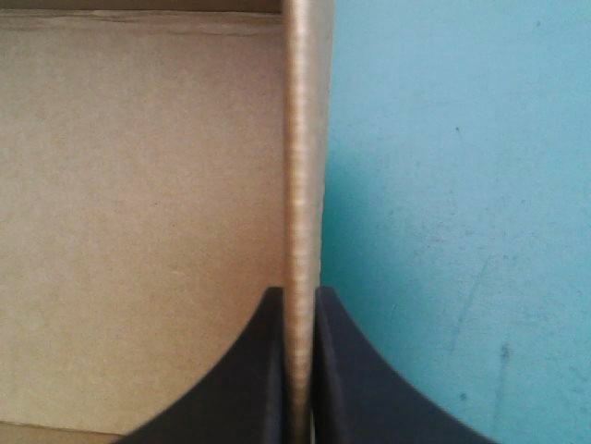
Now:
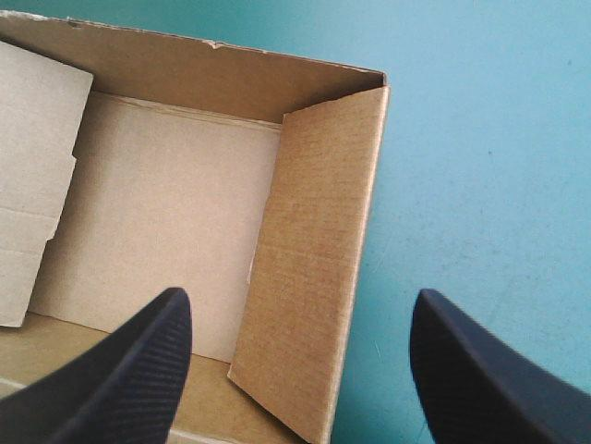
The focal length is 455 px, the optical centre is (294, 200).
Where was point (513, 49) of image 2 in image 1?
[476, 15]
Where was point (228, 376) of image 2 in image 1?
hidden
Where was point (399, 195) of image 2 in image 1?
[365, 181]
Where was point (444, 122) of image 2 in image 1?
[408, 101]
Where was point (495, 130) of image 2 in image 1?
[461, 104]
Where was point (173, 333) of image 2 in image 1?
on the gripper
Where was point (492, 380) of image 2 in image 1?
on the gripper
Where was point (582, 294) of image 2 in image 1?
[564, 271]
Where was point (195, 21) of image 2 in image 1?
hidden
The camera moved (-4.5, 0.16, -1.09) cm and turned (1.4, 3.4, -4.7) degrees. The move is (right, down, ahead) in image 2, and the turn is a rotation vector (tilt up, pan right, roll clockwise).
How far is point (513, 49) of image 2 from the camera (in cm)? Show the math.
Same point in image 1: (476, 15)
Lens distortion: small
Corrected for the turn = (476, 15) rotated by (-1.4, -3.4, 4.7) degrees = (457, 46)
Parallax in x = 457 - 513 = -56 px
Pixels from centre = 457 - 294 = 163 px
Depth = (focal length · move right - pixels from centre · move ahead) / parallax = (455 · (-4.5) - 163 · (-1.09)) / (-56) = (-2047.5 - (-177.67)) / (-56) = -1869.83 / (-56) = 33.4 cm
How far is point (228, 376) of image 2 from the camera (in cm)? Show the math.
Same point in image 1: hidden, so can't triangulate
Depth by eye ≈ 29.1 cm
